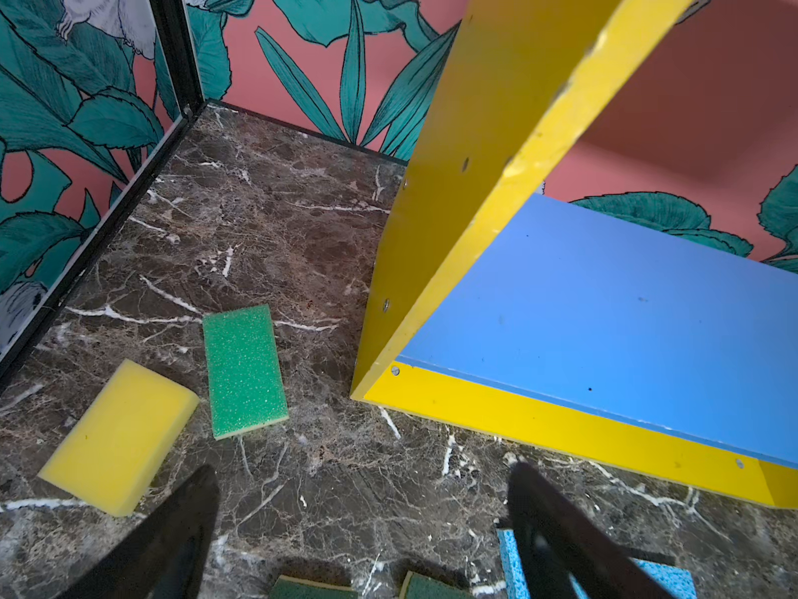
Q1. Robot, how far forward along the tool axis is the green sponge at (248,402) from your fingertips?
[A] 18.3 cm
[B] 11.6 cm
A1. A

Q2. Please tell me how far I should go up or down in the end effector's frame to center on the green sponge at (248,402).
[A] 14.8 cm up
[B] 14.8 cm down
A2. B

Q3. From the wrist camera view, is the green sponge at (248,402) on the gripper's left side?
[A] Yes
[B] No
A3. A

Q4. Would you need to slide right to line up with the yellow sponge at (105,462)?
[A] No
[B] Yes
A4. A

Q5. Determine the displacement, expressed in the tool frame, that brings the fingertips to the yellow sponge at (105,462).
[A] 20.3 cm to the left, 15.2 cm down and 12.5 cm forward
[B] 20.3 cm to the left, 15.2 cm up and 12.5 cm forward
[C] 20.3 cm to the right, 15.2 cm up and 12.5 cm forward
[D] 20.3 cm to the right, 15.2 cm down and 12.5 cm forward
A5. A

